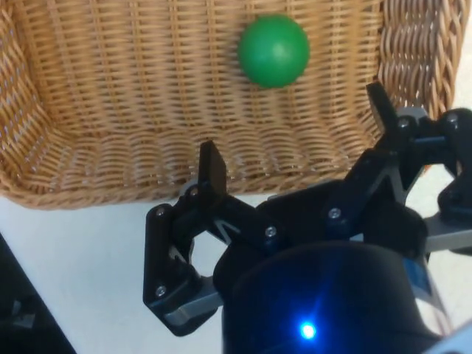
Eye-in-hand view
Operator: Does the green ball fit in 3.3 centimeters of space side to side?
1) Yes
2) No
Robot: 2
Operator: Please report the distance between the lens and the green ball.
1) 27.5 centimeters
2) 18.8 centimeters
3) 12.9 centimeters
Robot: 1
